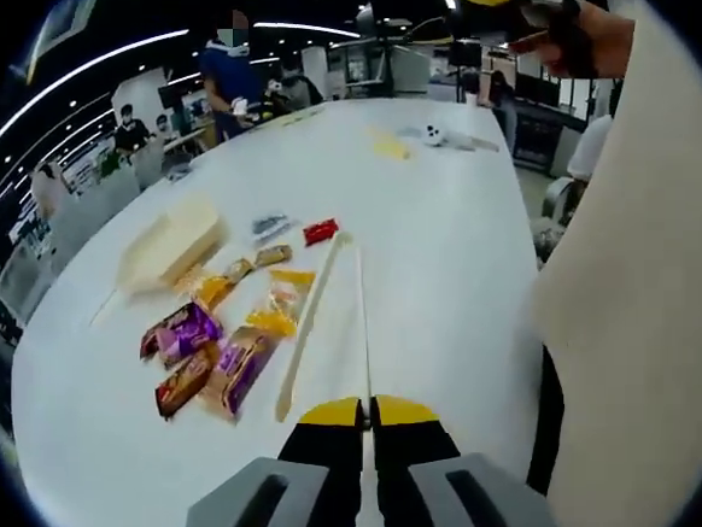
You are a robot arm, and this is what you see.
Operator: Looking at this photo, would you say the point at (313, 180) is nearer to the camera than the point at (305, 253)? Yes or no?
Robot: No
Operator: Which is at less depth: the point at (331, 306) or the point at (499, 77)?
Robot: The point at (331, 306)
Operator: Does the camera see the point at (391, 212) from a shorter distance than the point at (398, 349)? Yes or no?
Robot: No
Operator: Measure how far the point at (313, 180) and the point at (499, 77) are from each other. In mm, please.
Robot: ~4368 mm
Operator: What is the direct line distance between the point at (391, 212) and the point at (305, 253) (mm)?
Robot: ~128 mm
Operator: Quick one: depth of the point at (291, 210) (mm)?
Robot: ~374 mm
